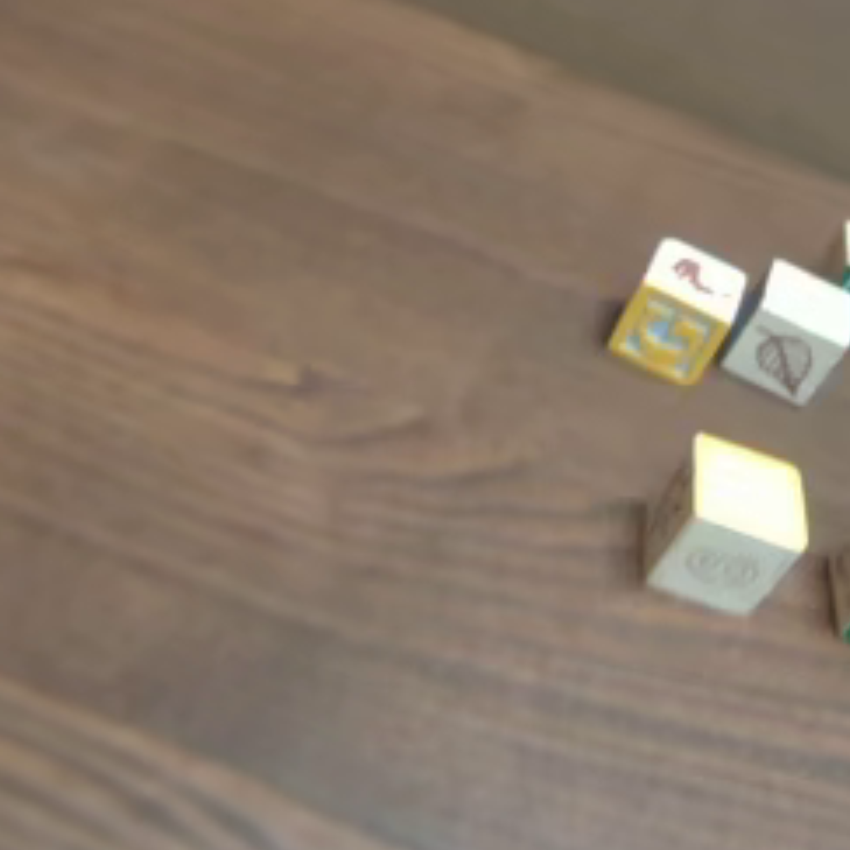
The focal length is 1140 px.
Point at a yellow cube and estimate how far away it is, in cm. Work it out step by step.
Pixel: (683, 313)
Edges: (650, 373), (708, 257)
Size in pixels = √((708 − 650)² + (373 − 257)²) = 130 px
Physical size ≈ 4.2 cm
Depth = focal length × physical size ÷ size in pixels = 1140 × 4.2 ÷ 130 = 36.8 cm
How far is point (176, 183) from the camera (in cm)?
37.5
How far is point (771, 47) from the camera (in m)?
0.505
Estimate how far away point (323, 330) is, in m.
0.343
